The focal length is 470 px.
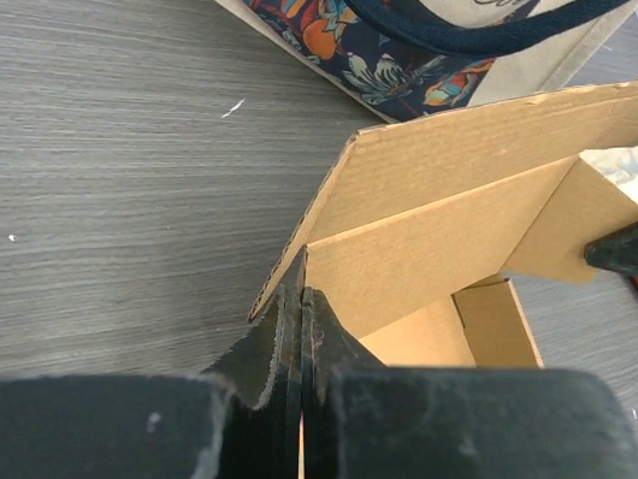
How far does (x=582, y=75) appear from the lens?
0.572 metres

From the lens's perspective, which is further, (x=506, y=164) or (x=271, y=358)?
(x=506, y=164)

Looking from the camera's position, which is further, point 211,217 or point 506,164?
point 211,217

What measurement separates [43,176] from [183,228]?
0.079 meters

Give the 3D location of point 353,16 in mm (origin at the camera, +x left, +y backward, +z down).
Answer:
(-21, -291, -137)

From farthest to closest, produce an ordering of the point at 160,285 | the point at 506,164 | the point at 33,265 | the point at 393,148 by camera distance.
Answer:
the point at 160,285 > the point at 33,265 > the point at 506,164 > the point at 393,148

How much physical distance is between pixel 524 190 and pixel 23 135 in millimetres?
264

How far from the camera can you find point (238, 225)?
296 millimetres

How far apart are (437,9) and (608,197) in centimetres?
13.1

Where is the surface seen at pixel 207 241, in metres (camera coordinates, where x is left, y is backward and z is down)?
(0.067, -0.283, 0.001)

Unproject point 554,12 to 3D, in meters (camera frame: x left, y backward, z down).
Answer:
(-0.109, -0.220, -0.106)

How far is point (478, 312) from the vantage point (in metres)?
0.318

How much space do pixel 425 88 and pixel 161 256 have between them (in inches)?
8.43

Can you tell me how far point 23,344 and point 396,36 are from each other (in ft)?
0.796

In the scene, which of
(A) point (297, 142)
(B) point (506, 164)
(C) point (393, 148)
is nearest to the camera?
(C) point (393, 148)

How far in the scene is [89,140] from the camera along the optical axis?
27.0cm

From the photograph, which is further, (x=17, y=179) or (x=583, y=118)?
(x=17, y=179)

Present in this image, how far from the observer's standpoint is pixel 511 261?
289 mm

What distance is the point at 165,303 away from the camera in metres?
0.260

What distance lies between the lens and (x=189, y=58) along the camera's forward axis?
0.320 m

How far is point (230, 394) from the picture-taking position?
0.037 m

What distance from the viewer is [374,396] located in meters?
0.033

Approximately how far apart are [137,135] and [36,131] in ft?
0.177
